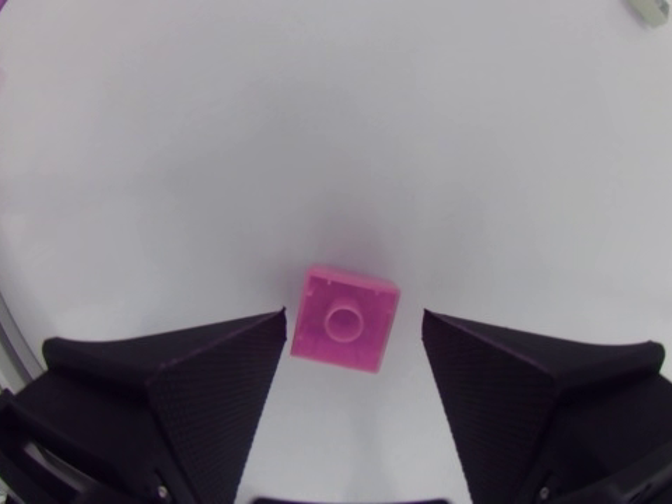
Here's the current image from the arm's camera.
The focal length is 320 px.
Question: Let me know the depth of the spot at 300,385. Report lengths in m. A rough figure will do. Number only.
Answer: 0.13

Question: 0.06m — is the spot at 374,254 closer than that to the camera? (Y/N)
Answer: N

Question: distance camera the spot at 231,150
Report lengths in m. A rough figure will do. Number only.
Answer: 0.12

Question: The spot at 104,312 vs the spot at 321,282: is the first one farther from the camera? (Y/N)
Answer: Y

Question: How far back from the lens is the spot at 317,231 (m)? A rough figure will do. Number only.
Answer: 0.12

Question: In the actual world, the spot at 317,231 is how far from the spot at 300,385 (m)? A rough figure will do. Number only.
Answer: 0.07

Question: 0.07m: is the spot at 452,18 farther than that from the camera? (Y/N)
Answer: Y

